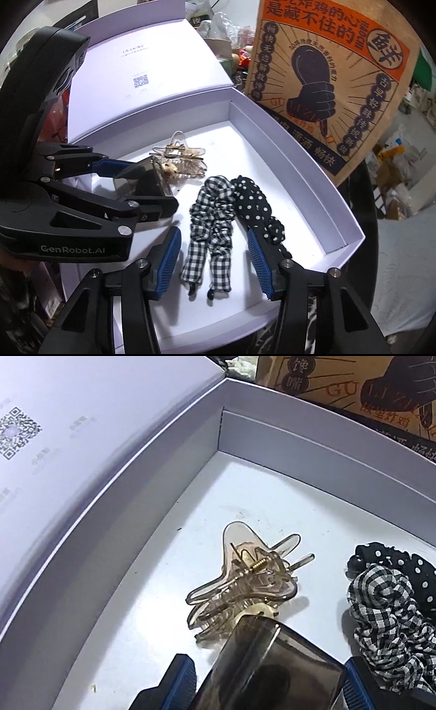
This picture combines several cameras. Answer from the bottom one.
Are the camera and the smoky grey translucent hair clip near <267, 699> separated by more than 200 millimetres? (yes/no)
Answer: no
Please determine how far apart the checked headband near <400, 627> and the polka-dot headband near <425, 577> are. Don't use digits.
Answer: thirty-five millimetres
If you measured from the camera, would the spot at pixel <330, 630> or the checked headband near <400, 627> be closer?
Answer: the checked headband near <400, 627>
How far off is the polka-dot headband near <425, 577> from whoever took this picture? Don't use digits.
Answer: one hundred thirty millimetres
